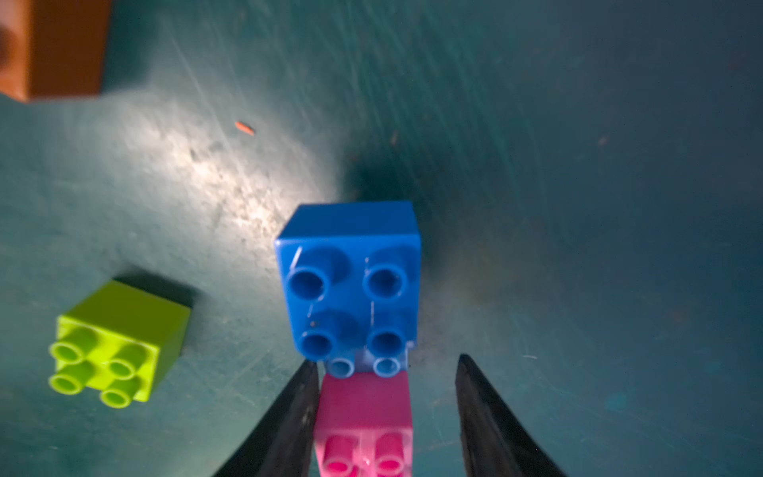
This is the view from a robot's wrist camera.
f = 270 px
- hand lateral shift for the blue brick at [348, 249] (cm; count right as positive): -1.2
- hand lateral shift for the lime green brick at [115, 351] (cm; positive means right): -10.0
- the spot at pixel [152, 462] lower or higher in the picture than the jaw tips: lower
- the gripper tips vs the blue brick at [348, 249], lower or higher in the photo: lower
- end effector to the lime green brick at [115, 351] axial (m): 0.005
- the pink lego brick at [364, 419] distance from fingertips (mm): 17
